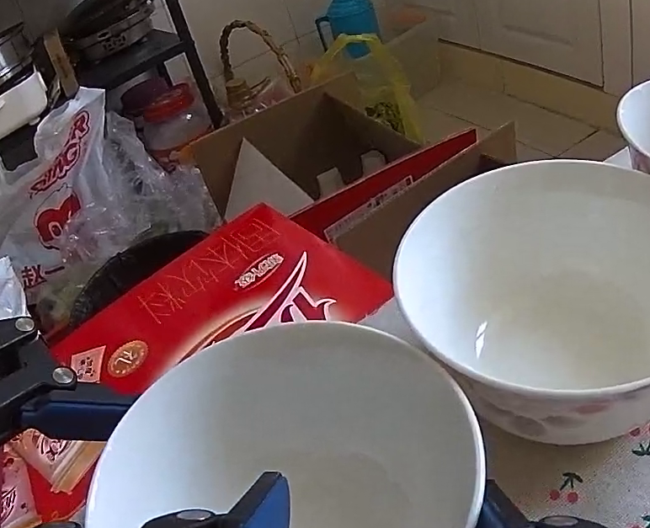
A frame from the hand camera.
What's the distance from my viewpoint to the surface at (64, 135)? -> 38 inches.
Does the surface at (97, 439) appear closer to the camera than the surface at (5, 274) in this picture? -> Yep.
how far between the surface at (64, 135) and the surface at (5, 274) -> 15 inches.
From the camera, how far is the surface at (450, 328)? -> 8 inches.
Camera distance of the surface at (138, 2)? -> 50 inches.
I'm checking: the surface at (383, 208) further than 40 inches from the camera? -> Nope.
